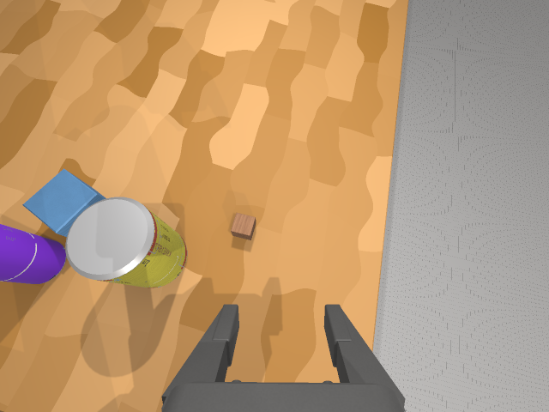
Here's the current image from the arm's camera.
the cube at pixel (62, 202)-the can at pixel (124, 245) closer to camera: can
depth of the block at pixel (244, 226) (millimetres): 316
viewer distance to the spot at (345, 304) (millimetres): 310
camera range to the spot at (428, 3) (millimetres): 1601
the spot at (115, 149) or the spot at (297, 267) nearer camera: spot at (297, 267)
